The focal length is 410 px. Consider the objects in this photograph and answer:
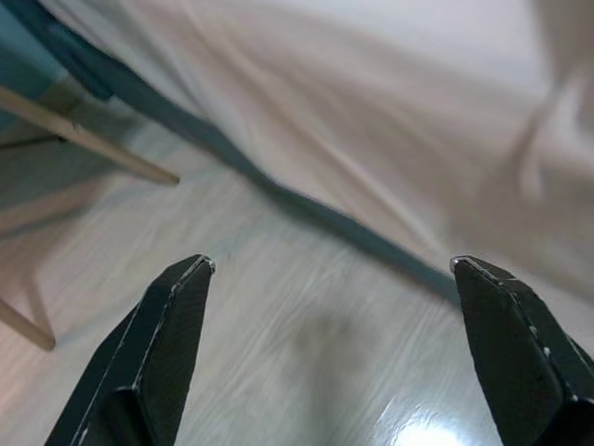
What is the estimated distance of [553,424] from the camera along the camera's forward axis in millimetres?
65

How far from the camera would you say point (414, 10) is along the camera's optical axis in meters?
0.238

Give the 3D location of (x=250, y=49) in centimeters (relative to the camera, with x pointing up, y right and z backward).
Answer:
(13.8, -3.8, -32.6)

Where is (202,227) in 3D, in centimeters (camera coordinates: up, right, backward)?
(-0.8, -16.9, -73.4)

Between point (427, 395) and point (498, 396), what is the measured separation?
19.87 inches

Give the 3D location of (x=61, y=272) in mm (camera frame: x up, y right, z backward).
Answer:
(-93, -439, -775)

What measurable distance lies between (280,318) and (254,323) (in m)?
0.042

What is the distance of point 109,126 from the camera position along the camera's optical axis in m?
0.900

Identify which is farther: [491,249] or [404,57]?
[491,249]

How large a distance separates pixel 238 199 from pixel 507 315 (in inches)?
26.72

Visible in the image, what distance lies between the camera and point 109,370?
0.068m

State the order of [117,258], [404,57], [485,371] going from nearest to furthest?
[485,371], [404,57], [117,258]

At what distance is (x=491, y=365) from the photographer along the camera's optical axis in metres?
0.088

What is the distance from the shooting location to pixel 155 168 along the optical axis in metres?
0.753

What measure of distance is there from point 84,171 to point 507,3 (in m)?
0.856

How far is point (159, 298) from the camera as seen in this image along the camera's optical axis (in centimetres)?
8.3

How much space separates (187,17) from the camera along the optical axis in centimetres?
35.3

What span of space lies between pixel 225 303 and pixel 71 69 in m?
0.566

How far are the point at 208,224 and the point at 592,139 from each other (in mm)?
627

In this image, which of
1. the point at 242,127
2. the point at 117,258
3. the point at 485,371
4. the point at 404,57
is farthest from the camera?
the point at 117,258

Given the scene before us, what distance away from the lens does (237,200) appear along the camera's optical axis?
74.0 centimetres

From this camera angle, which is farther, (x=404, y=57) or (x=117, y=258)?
(x=117, y=258)

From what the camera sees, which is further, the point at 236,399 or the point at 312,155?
the point at 236,399
